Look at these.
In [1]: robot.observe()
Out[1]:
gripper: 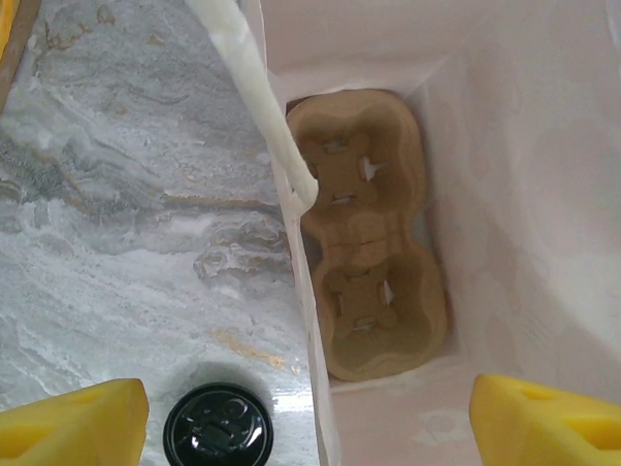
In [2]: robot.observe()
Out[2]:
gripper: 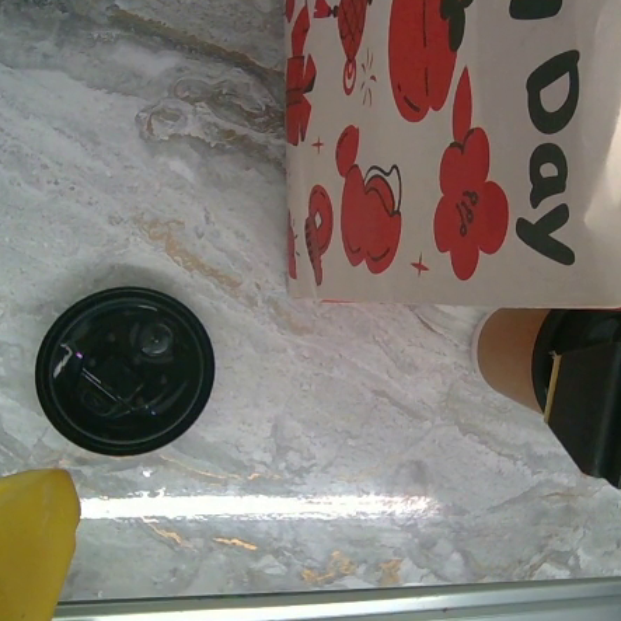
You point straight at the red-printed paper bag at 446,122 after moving 0.027 metres right and 0.048 metres up.
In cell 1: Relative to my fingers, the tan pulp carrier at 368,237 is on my right.
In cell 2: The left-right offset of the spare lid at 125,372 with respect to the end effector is 0.124 metres left.
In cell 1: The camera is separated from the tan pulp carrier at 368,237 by 0.300 metres.
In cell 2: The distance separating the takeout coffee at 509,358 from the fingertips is 0.269 metres.
